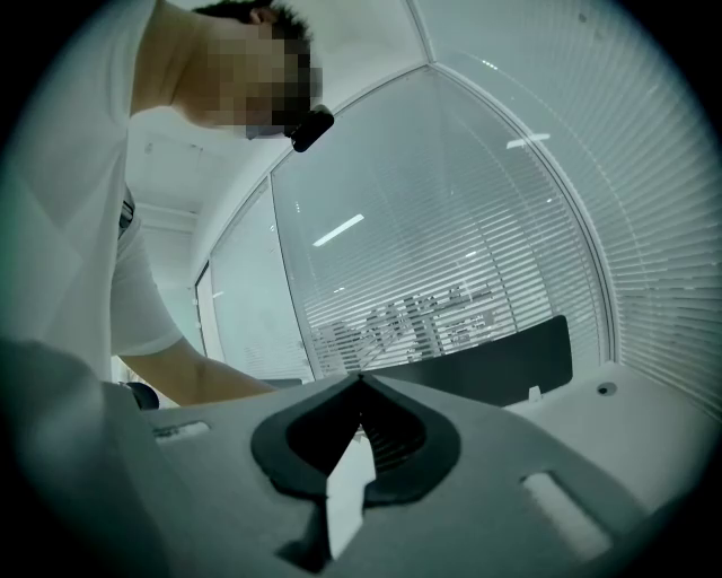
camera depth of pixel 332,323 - 716 mm
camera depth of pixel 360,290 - 657 mm
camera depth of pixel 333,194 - 723 mm
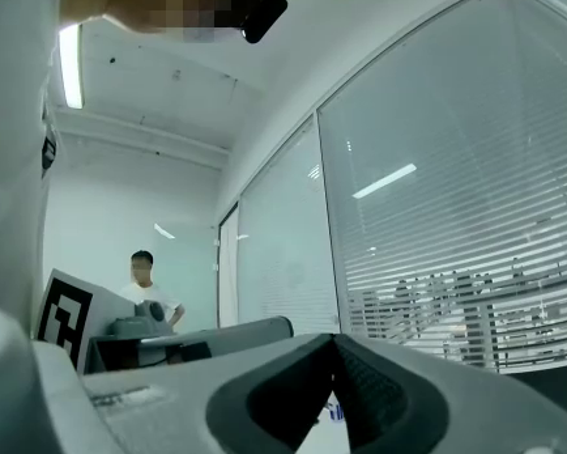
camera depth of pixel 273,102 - 1706 mm
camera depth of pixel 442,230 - 428 mm
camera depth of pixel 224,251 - 2298 mm
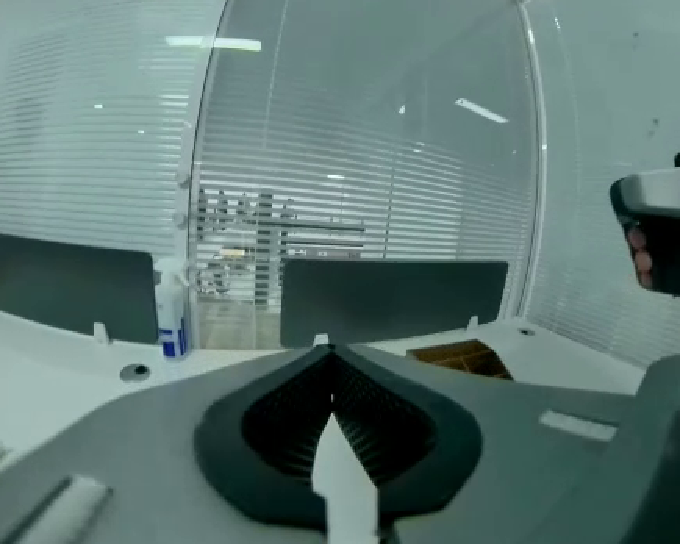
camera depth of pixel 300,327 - 577 mm
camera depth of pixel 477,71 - 569 mm
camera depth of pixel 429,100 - 548 mm
